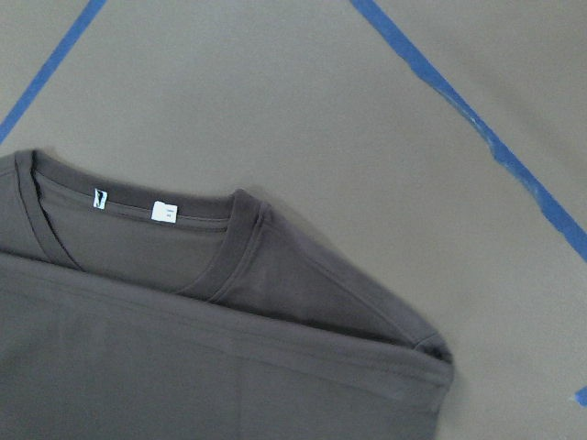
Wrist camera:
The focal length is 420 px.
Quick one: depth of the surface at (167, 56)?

288 mm

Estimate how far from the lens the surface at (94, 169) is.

314 mm

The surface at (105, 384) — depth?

331 mm

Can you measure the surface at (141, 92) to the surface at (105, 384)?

225 mm

